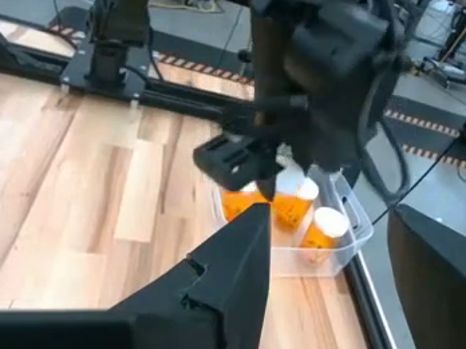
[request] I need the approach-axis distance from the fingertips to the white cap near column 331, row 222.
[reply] about 382 millimetres
